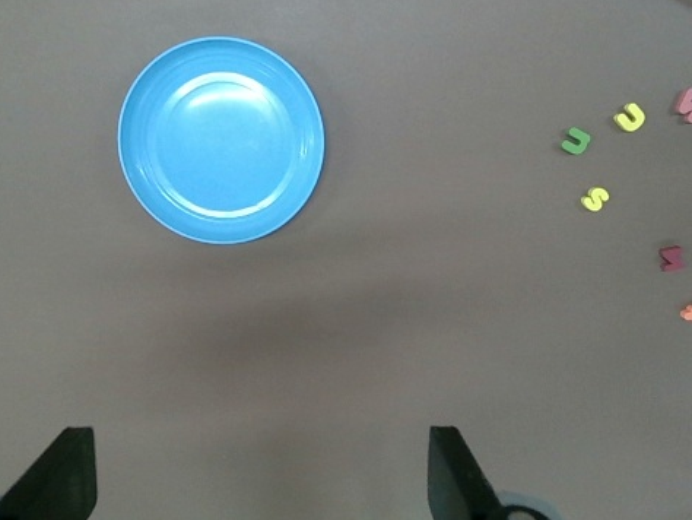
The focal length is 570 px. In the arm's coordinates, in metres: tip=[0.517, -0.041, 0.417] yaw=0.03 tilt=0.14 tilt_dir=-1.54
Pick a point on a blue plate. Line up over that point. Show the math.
Blue plate: at (222, 130)
Spot straight below the gripper: (288, 193)
Gap right in the image ≈ -0.063 m
Gap up in the image ≈ 0.063 m
Image right, in the arm's axes = (cos(yaw), sin(yaw)) = (cos(0.03), sin(0.03)) = (1.000, 0.030)
Image up, in the arm's axes = (-sin(yaw), cos(yaw)) = (-0.030, 1.000)
Move = gap right * image right + gap up * image up = -0.063 * (1.000, 0.030) + 0.063 * (-0.030, 1.000) = (-0.065, 0.061) m
Target = tip + move = (0.517, -0.041) + (-0.065, 0.061) = (0.452, 0.020) m
Length of the move = sqrt((-0.065)^2 + 0.061^2) = 0.089 m
Lined up before the move (within 0.02 m)? 0.089 >= 0.02, so no
